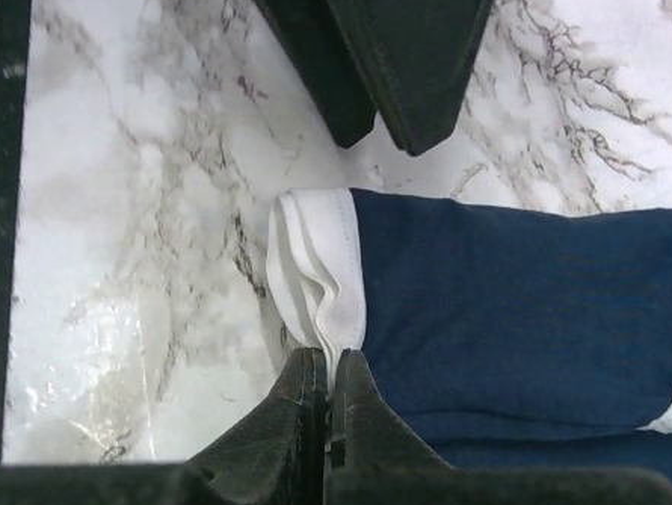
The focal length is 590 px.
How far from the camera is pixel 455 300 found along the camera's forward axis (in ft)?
0.55

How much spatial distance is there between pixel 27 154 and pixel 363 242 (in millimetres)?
115

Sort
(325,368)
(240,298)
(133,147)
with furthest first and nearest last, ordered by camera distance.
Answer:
(133,147) → (240,298) → (325,368)

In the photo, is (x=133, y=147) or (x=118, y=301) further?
(x=133, y=147)

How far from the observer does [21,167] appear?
195 millimetres

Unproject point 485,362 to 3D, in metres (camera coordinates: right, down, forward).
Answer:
(0.041, 0.030, 0.161)

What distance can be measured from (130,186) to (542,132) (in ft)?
0.48

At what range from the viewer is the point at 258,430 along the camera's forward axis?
3.56 inches

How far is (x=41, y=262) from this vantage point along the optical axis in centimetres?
17.8

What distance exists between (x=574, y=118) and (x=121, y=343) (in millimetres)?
180

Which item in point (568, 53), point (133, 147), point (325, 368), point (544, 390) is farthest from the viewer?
point (568, 53)

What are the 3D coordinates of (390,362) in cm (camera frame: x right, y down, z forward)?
(1.5, 3.0, 16.0)

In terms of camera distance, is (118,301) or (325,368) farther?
(118,301)

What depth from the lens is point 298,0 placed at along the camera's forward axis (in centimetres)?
17.5

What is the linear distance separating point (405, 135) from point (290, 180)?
0.224 feet

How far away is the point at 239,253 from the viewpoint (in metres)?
0.18

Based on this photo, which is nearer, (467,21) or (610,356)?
(467,21)

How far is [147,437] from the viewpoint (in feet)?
0.51

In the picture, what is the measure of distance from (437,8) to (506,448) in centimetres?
11.2

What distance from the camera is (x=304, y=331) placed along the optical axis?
0.16m

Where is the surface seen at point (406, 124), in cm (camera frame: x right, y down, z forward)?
(1.6, -2.9, 13.8)

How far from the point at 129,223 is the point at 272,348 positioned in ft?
0.20

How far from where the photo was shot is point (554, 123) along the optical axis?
223mm
